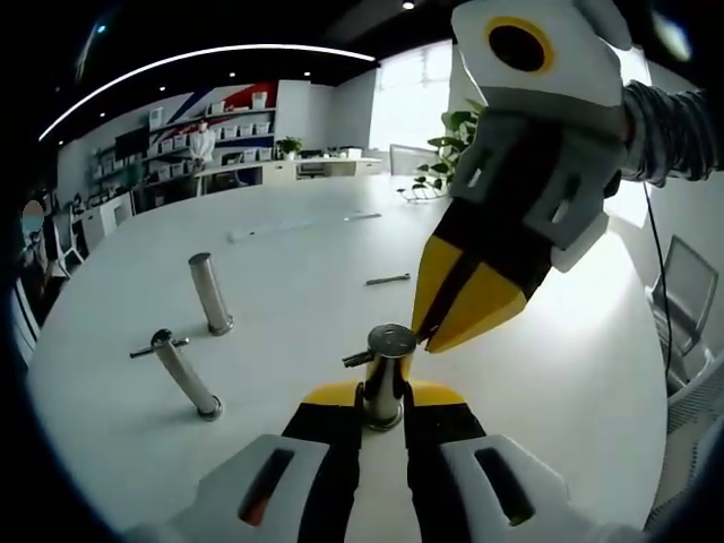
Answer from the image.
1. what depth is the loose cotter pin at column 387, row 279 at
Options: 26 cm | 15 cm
26 cm
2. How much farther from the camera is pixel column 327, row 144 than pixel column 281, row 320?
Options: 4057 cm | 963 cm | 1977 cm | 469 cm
469 cm
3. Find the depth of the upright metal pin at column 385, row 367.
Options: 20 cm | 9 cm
9 cm
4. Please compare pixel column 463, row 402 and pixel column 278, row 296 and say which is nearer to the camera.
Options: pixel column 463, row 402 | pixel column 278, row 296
pixel column 463, row 402
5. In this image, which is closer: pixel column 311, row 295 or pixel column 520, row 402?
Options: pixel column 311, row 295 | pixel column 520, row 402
pixel column 520, row 402
